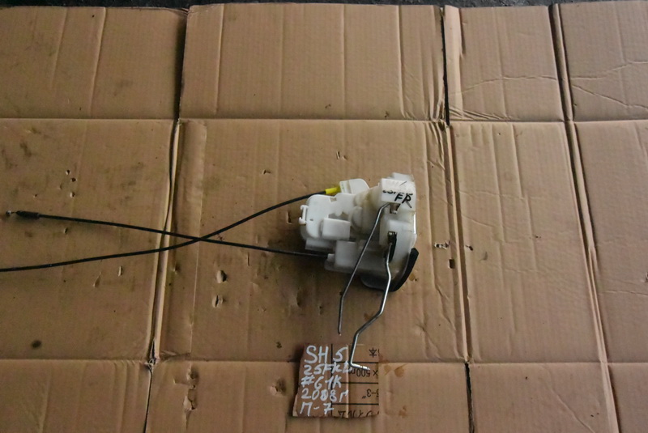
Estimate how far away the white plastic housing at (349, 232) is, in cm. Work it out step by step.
Opposite edges: (299, 226), (416, 226)
Real span ~ 16.4 cm
Apparent span = 416 - 299 = 117 px
Focal length ~ 630 px
Depth = focal length * real span / apparent span = 630 * 16.4 / 117 = 88.3 cm
